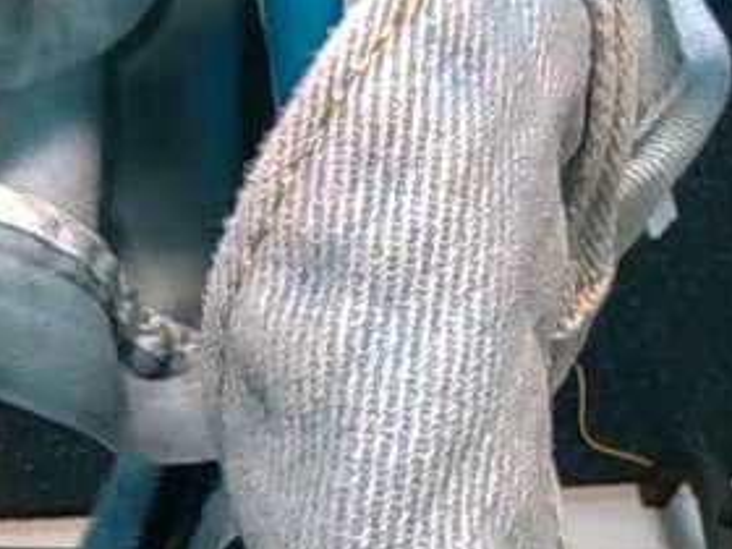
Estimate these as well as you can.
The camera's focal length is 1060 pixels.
Input: How far away from the viewer does pixel <602, 260> sit? Roughly is fine. Spell it out.
Output: One hundred ten millimetres
Input: Find which of pixel <419, 6> and pixel <64, 37> lies farther from the camera.
Output: Pixel <64, 37>
Input: I'd like the distance from the camera to pixel <440, 152>. Roughly is fine. Spell it out.
Output: Sixty-nine millimetres
